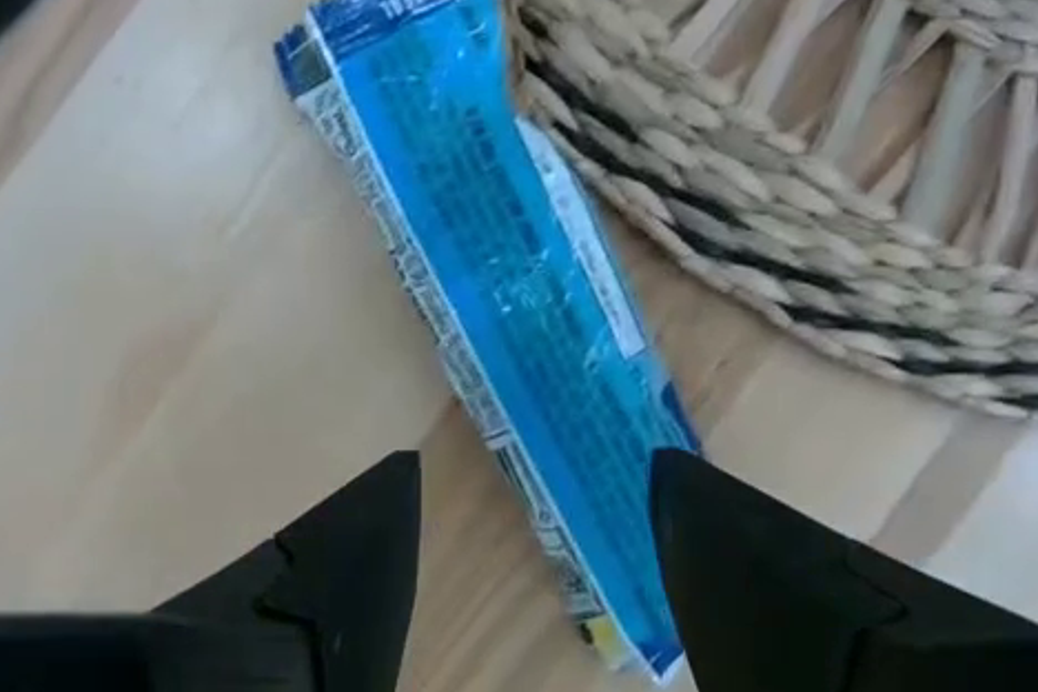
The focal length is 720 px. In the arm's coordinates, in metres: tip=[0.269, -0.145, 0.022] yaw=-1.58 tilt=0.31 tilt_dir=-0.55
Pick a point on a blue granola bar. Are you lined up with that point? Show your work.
Blue granola bar: at (504, 298)
Spot straight below the gripper: (515, 457)
Offset right in the image ≈ -0.002 m
Offset up in the image ≈ 0.028 m
Image right, in the arm's axes = (cos(yaw), sin(yaw)) = (cos(-1.58), sin(-1.58)) = (-0.009, -1.000)
Image up, in the arm's axes = (-sin(yaw), cos(yaw)) = (1.000, -0.009)
Move = offset right × image right + offset up × image up = -0.002 × (-0.009, -1.000) + 0.028 × (1.000, -0.009) = (0.028, 0.002) m
Goal = tip + move = (0.269, -0.145) + (0.028, 0.002) = (0.297, -0.143) m
Length of the move = √(0.028² + 0.002²) = 0.028 m
Lined up (within 0.02 m)? 0.028 ≥ 0.02, so no
